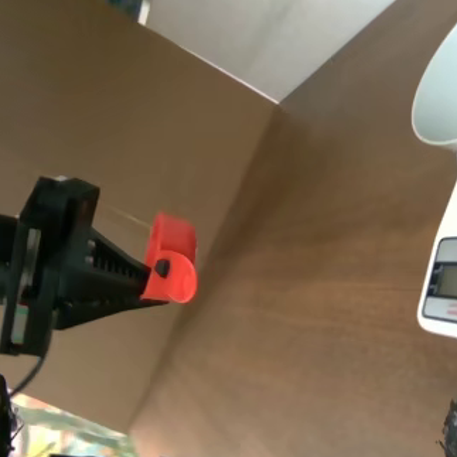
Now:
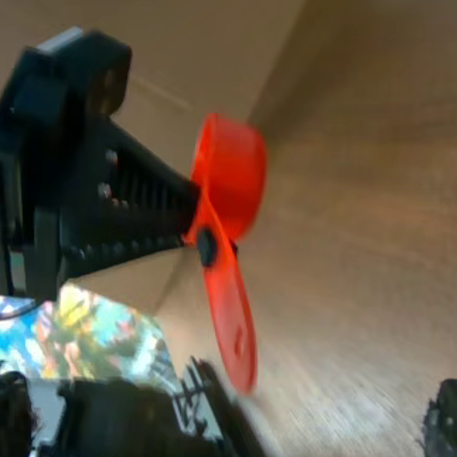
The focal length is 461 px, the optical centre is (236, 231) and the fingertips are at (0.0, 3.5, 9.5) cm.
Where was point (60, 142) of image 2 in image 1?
[61, 228]
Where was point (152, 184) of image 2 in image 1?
[118, 264]
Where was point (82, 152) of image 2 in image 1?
[73, 238]
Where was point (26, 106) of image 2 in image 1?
[45, 202]
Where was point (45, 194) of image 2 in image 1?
[52, 258]
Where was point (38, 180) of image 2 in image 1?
[47, 250]
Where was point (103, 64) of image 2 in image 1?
[84, 191]
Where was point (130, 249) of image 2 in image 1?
[105, 306]
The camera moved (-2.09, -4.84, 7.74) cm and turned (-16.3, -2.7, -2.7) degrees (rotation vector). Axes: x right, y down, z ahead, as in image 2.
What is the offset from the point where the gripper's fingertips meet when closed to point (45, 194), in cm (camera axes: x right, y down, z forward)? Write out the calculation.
In image 1: (52, 258)
Lens distortion: small
Corrected for the turn = (52, 258) rotated by (16.3, 2.7, 2.7) degrees = (74, 117)
Parallax in y = 117 − 194 = -77 px
Pixels from centre = 117 − 231 = -114 px
Depth = (focal length × move down − pixels from centre × move ahead) / parallax = (461 × (-4.84) − (-114) × 7.74) / (-77) = (-2231.24 − (-882.36)) / (-77) = -1348.88 / (-77) = 17.5 cm
Right of the camera = (x − centre x) × depth / focal length = (45 − 236) × 17.5 / 461 = -7.3 cm
Down from the camera = (y − centre y) × depth / focal length = (194 − 231) × 17.5 / 461 = -1.4 cm
Offset = (right, down, depth) − fingertips = (-7.3, -1.4, 17.5) − (0.0, 3.5, 9.5) = (-7.3, -4.9, 8.0) cm
If I closed now, would that point be between the fingertips? no
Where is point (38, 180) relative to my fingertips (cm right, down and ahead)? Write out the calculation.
In image 1: (47, 250)
Lens distortion: small
Corrected for the turn = (47, 250) rotated by (16.3, 2.7, 2.7) degrees = (69, 109)
Parallax in y = 109 − 180 = -71 px
Pixels from centre = 109 − 231 = -122 px
Depth = (focal length × move down − pixels from centre × move ahead) / parallax = (461 × (-4.84) − (-122) × 7.74) / (-71) = (-2231.24 − (-944.28)) / (-71) = -1286.96 / (-71) = 18.1 cm
Right of the camera = (x − centre x) × depth / focal length = (38 − 236) × 18.1 / 461 = -7.8 cm
Down from the camera = (y − centre y) × depth / focal length = (180 − 231) × 18.1 / 461 = -2.0 cm
Offset = (right, down, depth) − fingertips = (-7.8, -2.0, 18.1) − (0.0, 3.5, 9.5) = (-7.8, -5.5, 8.6) cm
If I closed now, would that point be between the fingertips? no
